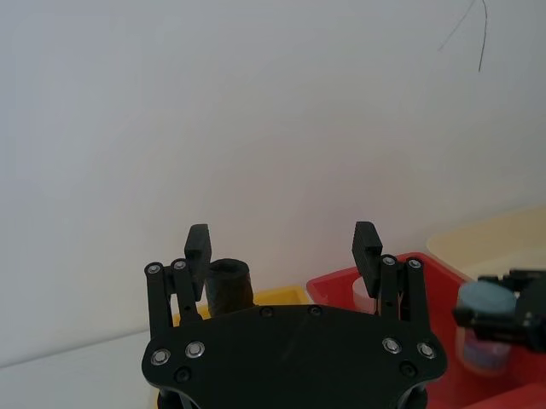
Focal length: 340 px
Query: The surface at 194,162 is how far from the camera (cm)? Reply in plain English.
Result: Somewhere near 46.8 cm.
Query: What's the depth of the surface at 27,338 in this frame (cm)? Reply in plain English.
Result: It's 46.8 cm away.
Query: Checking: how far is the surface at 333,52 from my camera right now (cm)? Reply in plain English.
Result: Depth: 47.5 cm.
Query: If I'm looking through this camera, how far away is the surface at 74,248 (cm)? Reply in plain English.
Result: The camera is 44.3 cm from the surface at 74,248.
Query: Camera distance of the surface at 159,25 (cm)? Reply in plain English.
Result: It's 40.0 cm away.
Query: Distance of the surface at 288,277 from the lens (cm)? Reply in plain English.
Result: About 55.3 cm from the camera.
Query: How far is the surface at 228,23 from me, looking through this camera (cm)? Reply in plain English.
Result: About 42.1 cm from the camera.
